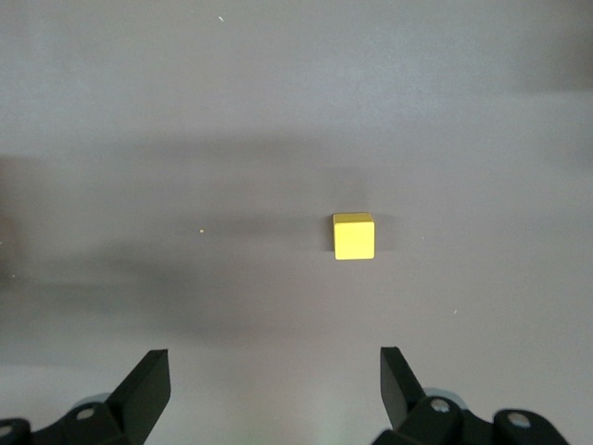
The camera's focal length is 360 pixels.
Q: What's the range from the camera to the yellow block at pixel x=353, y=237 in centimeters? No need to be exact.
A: 46
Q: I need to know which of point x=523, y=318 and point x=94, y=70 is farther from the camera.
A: point x=523, y=318
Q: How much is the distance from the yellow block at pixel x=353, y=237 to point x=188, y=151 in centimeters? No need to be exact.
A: 25
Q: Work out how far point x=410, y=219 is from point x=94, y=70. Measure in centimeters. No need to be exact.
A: 46
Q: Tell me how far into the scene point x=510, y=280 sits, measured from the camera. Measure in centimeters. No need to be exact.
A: 51
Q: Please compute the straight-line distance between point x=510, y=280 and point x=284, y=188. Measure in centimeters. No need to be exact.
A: 35
